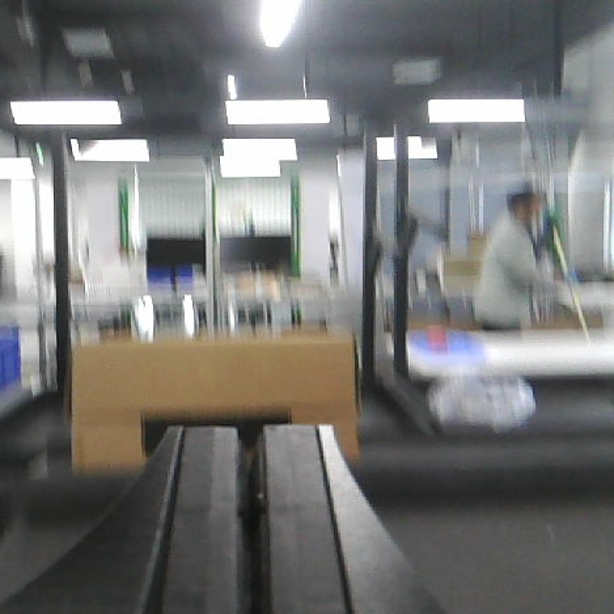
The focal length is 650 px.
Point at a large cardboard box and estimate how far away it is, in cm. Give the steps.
Pixel: (297, 379)
Edge pixels: (73, 407), (356, 395)
Span in the image = √((356 − 73)² + (407 − 395)²) = 283 px
Real span ≈ 44.6 cm
Depth = focal length × real span / span in the image = 650 × 44.6 / 283 = 102.4 cm
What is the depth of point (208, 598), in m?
0.07
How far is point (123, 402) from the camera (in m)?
1.02
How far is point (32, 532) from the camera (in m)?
0.97
